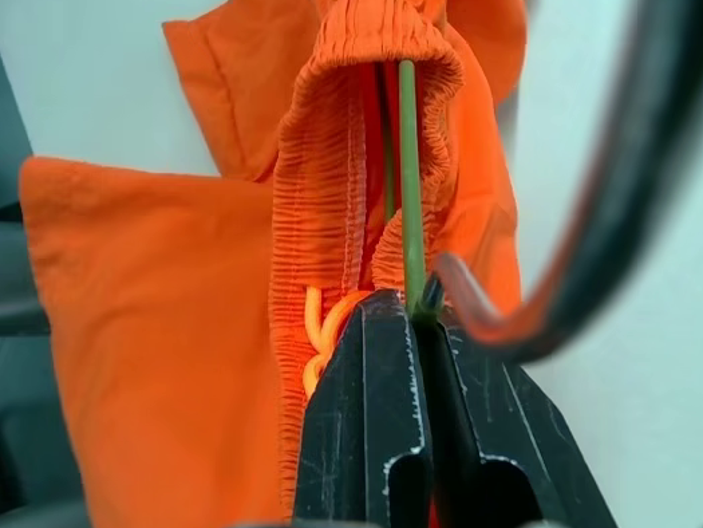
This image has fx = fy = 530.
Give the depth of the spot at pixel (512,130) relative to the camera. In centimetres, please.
26.7
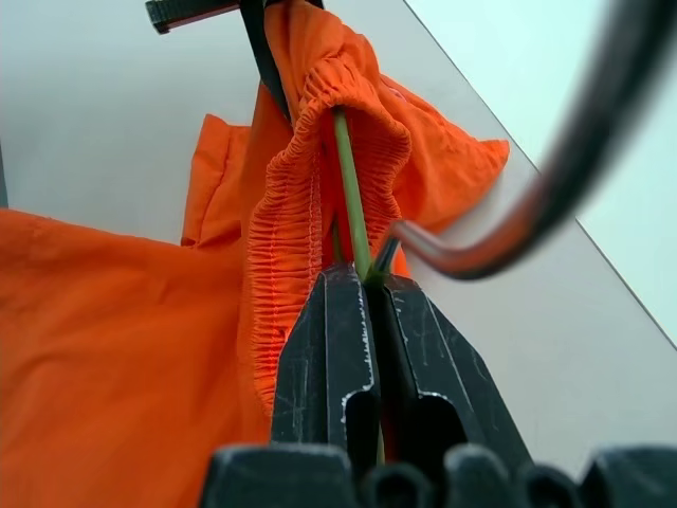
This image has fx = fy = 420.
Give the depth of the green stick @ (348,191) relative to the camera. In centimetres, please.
11.2
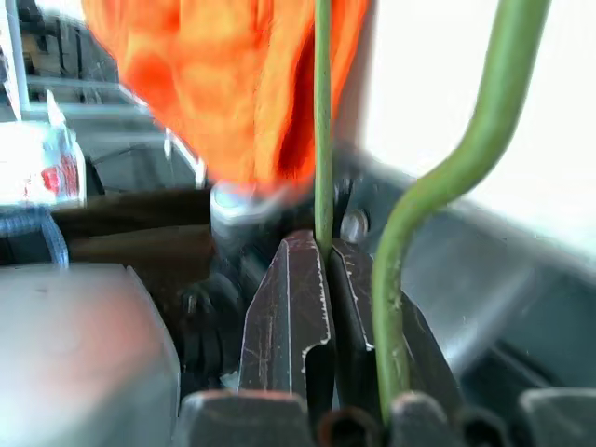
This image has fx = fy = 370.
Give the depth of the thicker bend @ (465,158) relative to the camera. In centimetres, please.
5.1
